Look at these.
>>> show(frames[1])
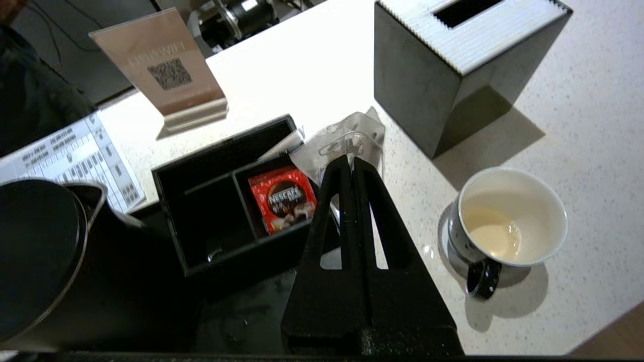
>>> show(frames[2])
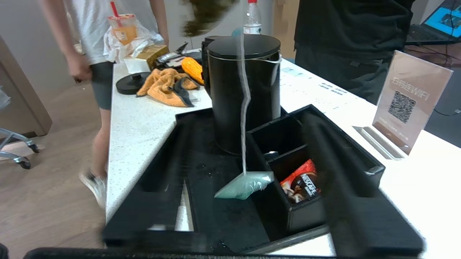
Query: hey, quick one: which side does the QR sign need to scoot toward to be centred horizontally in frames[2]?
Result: left
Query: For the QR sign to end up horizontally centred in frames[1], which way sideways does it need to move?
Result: right
